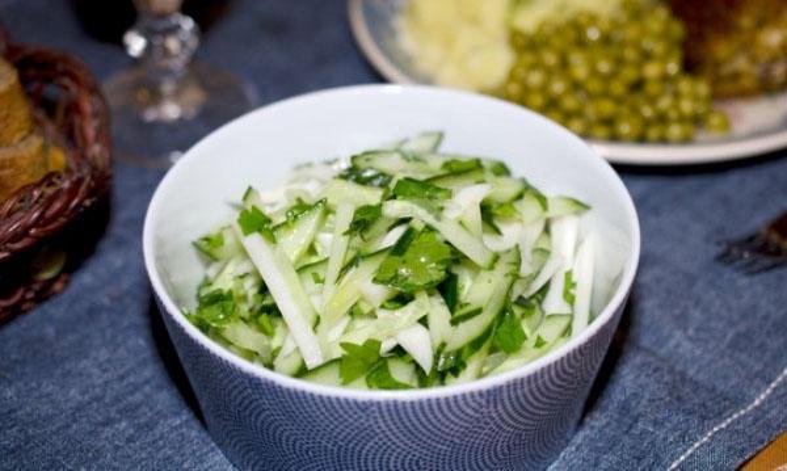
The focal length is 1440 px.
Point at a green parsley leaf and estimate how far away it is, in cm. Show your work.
Location: (416, 263)
Edge pixels: (375, 282), (449, 245)
Size in the image = sqrt((449 - 375)^2 + (282 - 245)^2) = 83 px
Real size ≈ 2.5 cm
Depth = focal length * real size / size in the image = 1440 * 2.5 / 83 = 43.4 cm
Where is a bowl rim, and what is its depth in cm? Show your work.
Location: (415, 391)
Edge pixels: (143, 253), (635, 265)
Size in the image = sqrt((635 - 143)^2 + (265 - 253)^2) = 492 px
Real size ≈ 13.9 cm
Depth = focal length * real size / size in the image = 1440 * 13.9 / 492 = 40.7 cm
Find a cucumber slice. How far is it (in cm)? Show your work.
Location: (285, 293)
Edge pixels: (236, 226), (322, 362)
Size in the image = sqrt((322 - 236)^2 + (362 - 226)^2) = 161 px
Real size ≈ 4.9 cm
Depth = focal length * real size / size in the image = 1440 * 4.9 / 161 = 43.8 cm
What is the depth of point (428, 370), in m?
0.42
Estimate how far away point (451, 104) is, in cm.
51.4
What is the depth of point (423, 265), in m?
0.43
